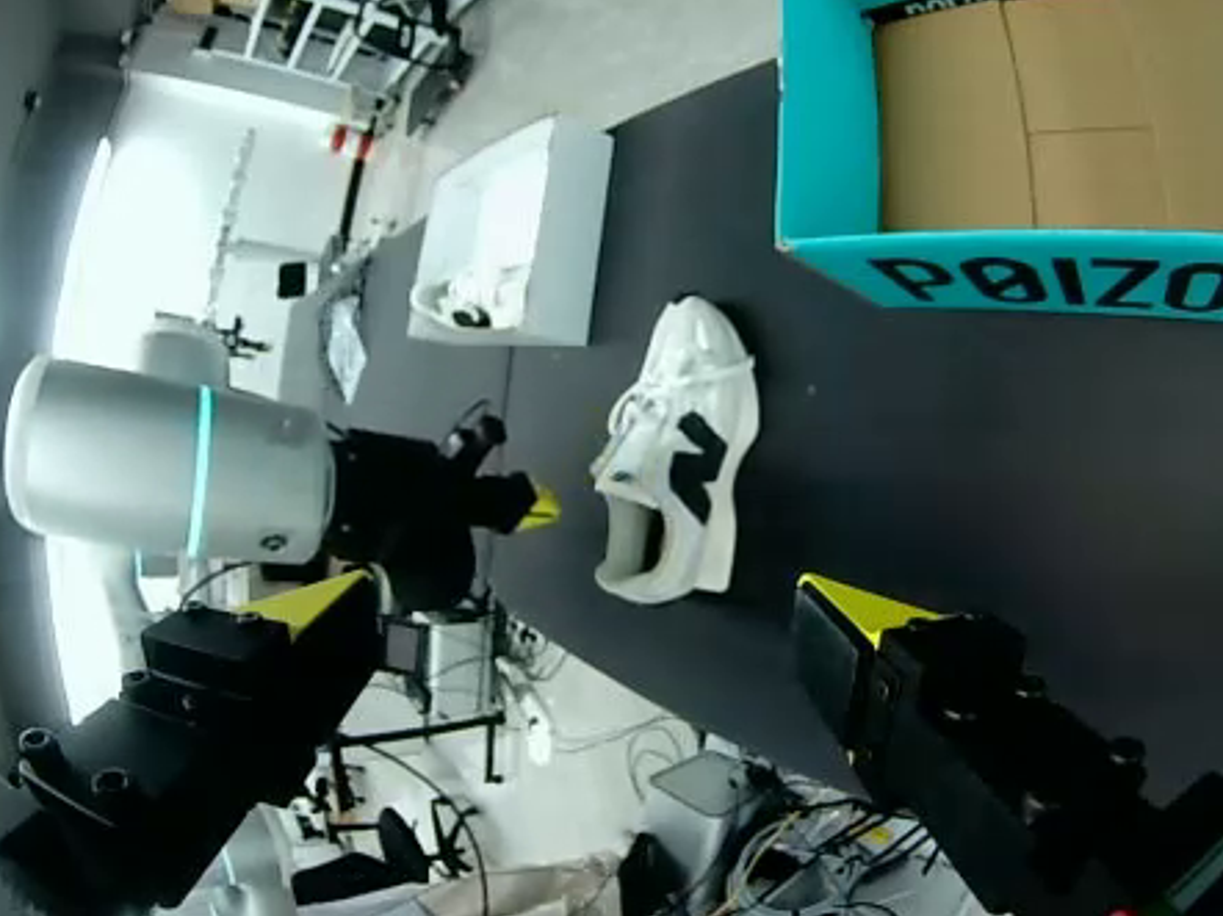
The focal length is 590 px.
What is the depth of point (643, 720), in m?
1.585
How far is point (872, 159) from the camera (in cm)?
42.7
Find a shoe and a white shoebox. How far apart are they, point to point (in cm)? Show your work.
Shoe: pixel (684, 419), depth ~ 50.6 cm
White shoebox: pixel (549, 167), depth ~ 69.3 cm
Offset across the image ~ 32.5 cm
Depth offset = 69.3 - 50.6 = 18.7 cm
Total distance = sqrt(offset across the image**2 + depth offset**2) = sqrt(32.5**2 + 18.7**2) = 37.5 cm
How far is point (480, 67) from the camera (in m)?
3.274
